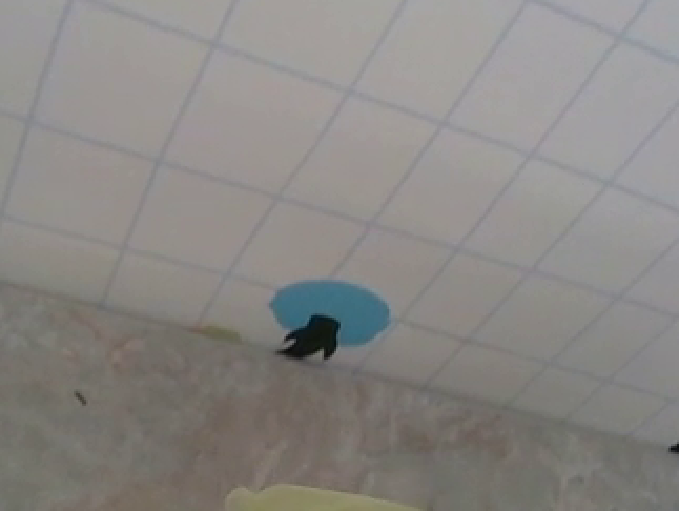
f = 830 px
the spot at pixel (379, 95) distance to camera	475 mm
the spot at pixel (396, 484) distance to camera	535 mm
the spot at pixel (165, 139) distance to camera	470 mm
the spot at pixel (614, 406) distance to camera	710 mm
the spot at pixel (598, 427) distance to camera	727 mm
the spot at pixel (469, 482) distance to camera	572 mm
